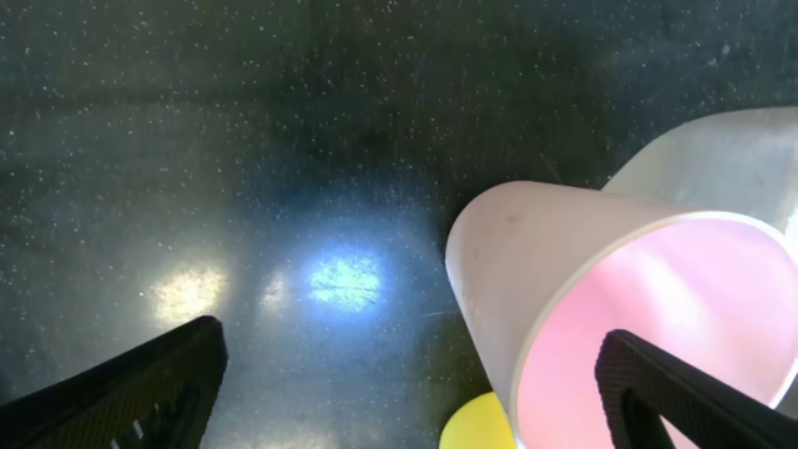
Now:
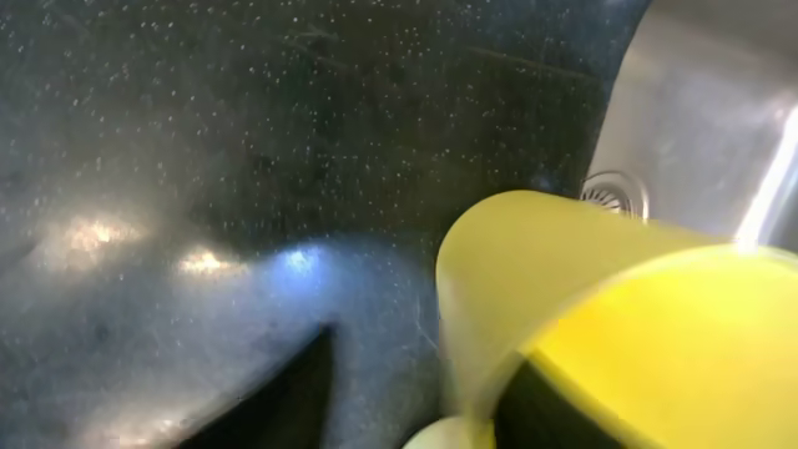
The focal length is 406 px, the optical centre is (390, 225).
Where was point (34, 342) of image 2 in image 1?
out of view
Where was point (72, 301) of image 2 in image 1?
out of view
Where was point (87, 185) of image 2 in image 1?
out of view
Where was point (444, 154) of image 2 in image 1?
[421, 383]
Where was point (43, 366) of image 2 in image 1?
out of view
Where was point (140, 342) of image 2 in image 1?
out of view
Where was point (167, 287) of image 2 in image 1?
out of view
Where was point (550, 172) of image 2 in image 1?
hidden
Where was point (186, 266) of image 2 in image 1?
out of view
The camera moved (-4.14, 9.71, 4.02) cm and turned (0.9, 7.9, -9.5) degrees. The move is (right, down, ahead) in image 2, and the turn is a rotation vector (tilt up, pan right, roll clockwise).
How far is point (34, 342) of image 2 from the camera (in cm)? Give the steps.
In image 1: out of view, so can't triangulate
Depth by eye: about 11.8 cm
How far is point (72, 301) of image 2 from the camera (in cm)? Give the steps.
In image 1: out of view, so can't triangulate
Depth by eye: about 11.8 cm
